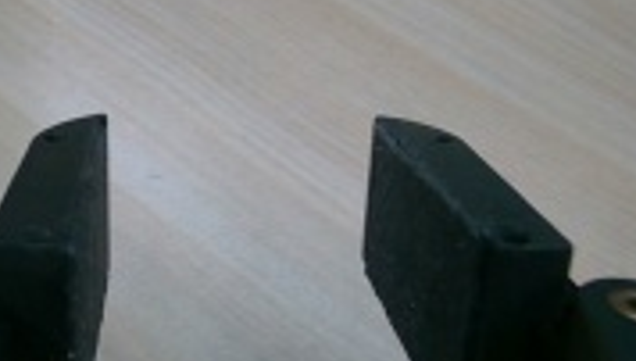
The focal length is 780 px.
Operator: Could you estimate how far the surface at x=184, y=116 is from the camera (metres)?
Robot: Roughly 0.178 m from the viewpoint.
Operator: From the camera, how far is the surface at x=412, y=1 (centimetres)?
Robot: Estimated at 21.4 cm.
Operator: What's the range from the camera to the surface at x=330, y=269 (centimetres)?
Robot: Somewhere near 16.5 cm.
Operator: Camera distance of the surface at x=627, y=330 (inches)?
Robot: The camera is 2.8 in from the surface at x=627, y=330.
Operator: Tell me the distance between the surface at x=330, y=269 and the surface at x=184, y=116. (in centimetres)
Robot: 4.9 cm
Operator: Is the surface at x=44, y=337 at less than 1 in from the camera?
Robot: Nope
